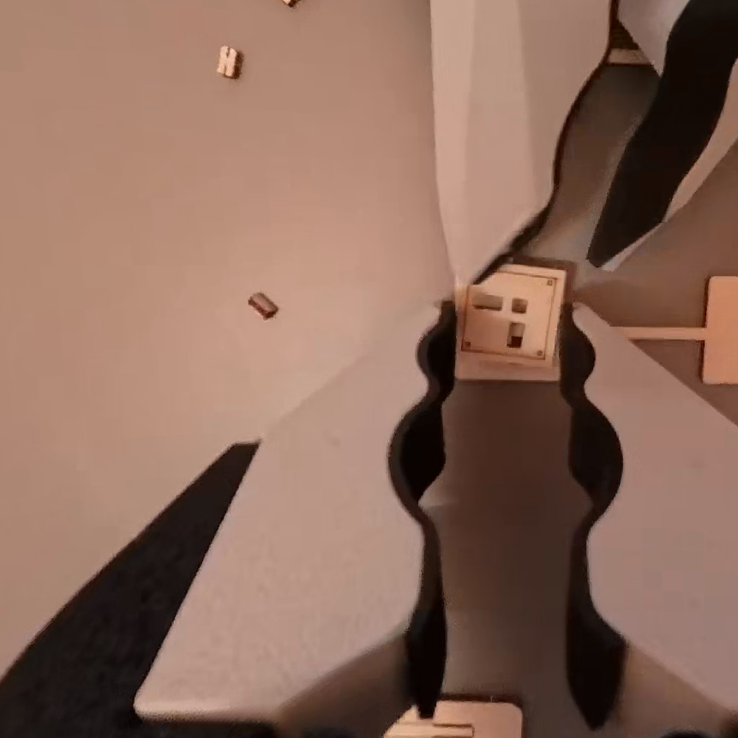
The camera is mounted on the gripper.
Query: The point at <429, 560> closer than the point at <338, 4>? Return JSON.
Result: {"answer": true}
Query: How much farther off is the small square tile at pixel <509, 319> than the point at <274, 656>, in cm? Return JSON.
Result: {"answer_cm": 7.8}
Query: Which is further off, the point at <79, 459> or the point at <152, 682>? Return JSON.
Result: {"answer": "point at <79, 459>"}
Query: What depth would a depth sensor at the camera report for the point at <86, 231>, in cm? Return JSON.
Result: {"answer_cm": 17.5}
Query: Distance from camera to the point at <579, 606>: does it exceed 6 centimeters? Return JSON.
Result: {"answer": true}
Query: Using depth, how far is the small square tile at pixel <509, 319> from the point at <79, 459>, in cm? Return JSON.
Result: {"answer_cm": 10.9}
